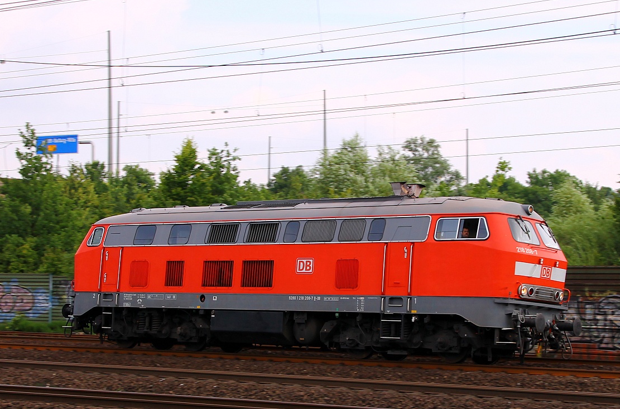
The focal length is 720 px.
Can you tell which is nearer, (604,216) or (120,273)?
(120,273)

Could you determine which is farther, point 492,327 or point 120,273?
point 120,273

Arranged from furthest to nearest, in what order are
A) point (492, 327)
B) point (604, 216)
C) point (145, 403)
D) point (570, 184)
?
point (570, 184)
point (604, 216)
point (492, 327)
point (145, 403)

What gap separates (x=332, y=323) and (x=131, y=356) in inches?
210

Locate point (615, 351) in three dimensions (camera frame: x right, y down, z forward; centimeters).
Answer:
(818, 395, 1909)

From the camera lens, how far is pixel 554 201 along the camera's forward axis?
2154 inches

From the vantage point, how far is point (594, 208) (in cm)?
4204

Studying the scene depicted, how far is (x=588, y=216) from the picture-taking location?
3027cm

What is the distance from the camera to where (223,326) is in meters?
18.3

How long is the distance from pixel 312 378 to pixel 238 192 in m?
21.2

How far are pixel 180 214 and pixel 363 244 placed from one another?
562 cm

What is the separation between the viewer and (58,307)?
28312mm

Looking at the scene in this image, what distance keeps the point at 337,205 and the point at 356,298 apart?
243cm

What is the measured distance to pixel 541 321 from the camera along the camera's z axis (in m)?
14.9

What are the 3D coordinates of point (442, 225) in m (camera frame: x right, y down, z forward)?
(2.94, 0.46, 15.86)

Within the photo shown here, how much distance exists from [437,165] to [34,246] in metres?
44.9

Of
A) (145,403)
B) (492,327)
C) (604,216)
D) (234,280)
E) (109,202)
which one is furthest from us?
(109,202)

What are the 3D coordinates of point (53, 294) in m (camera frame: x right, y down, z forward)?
(-10.08, 3.56, 28.29)

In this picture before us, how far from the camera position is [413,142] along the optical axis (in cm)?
7150

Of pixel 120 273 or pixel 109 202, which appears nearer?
pixel 120 273

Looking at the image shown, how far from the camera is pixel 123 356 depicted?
18.4 m

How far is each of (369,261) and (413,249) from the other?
1.12m

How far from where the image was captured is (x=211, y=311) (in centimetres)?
1873
